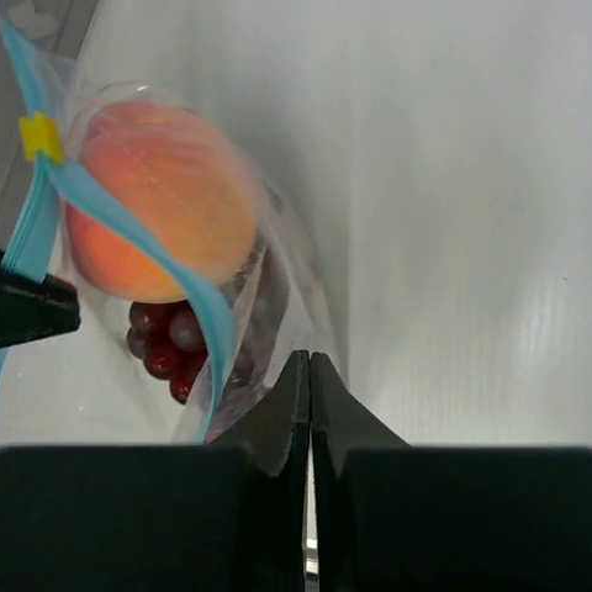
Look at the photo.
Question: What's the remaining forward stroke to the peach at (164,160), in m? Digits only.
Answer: 0.061

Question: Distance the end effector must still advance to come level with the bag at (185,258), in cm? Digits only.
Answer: 3.6

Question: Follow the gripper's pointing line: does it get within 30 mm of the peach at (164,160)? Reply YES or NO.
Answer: NO.

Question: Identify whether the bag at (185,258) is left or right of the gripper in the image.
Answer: left

